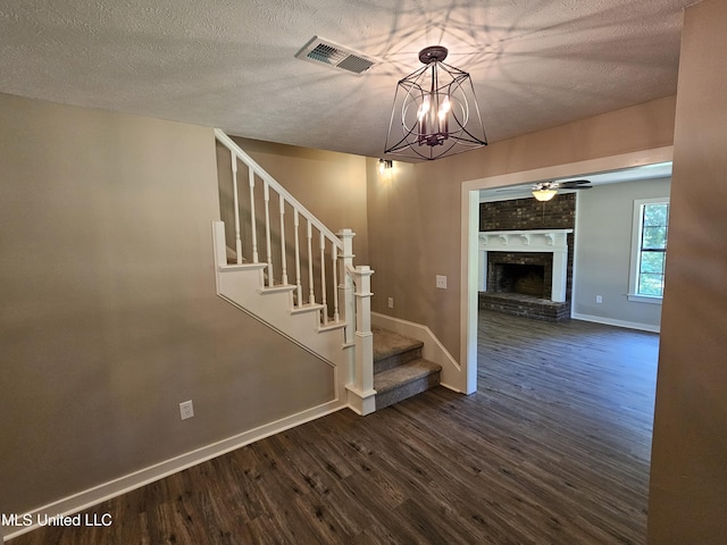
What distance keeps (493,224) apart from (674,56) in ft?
18.2

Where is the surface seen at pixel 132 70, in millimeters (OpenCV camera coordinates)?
(-1057, -922, 1507)

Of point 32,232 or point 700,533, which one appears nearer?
point 700,533

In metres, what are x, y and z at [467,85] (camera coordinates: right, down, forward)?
(0.55, -0.99, 1.74)

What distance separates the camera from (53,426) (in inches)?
73.1

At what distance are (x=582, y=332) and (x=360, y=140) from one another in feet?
15.5

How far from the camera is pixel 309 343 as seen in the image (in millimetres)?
2744

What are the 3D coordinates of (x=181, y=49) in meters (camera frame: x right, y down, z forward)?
(-0.75, -0.92, 1.35)

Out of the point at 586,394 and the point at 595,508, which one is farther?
the point at 586,394

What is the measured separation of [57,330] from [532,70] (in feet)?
9.35

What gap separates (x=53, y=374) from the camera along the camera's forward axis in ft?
6.07

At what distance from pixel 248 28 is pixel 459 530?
2511 mm

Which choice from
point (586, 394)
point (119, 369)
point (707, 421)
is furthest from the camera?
point (586, 394)

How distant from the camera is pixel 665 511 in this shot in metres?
1.29

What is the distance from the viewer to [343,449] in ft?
7.88

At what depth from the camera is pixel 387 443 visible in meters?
2.46

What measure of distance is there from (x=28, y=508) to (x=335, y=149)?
3.06 meters

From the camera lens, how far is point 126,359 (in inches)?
80.4

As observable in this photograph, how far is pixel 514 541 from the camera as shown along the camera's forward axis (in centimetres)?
167

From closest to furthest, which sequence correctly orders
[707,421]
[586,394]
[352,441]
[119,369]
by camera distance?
1. [707,421]
2. [119,369]
3. [352,441]
4. [586,394]

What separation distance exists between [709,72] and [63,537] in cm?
351

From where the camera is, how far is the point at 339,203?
3816 millimetres
